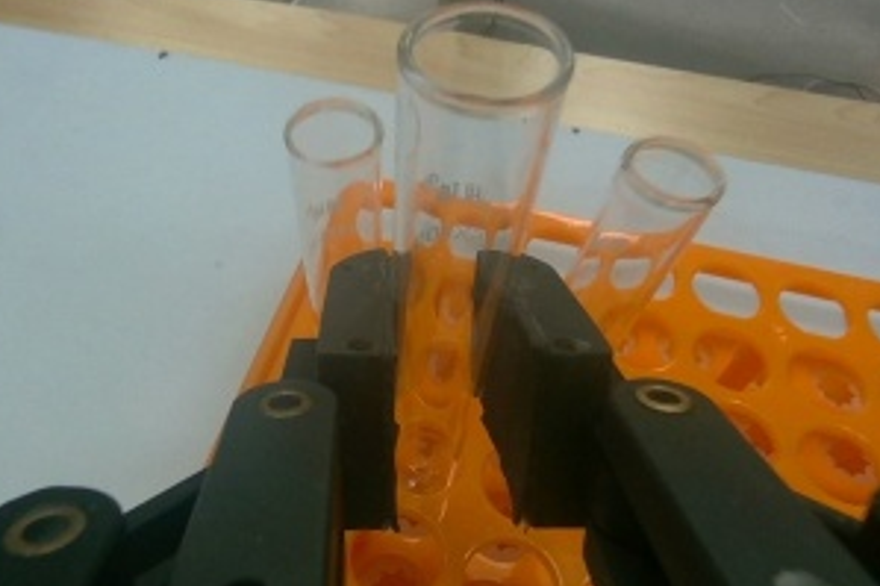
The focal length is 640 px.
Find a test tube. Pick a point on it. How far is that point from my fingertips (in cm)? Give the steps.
Where the fingertips would meet: at (440, 361), depth ≈ 11.2 cm
Test tube: at (666, 189), depth ≈ 9.4 cm
Forward = object depth - fingertip depth = 9.4 - 11.2 = -1.8 cm
Right of the fingertips ≈ 3.2 cm
Down from the fingertips ≈ -2.7 cm
Distance = sqrt(forward^2 + right^2 + down^2) = sqrt((-1.8)^2 + 3.2^2 + (-2.7)^2) = 4.6 cm
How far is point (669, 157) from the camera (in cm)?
9.5
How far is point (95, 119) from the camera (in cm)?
27.9
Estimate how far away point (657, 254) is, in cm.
9.8
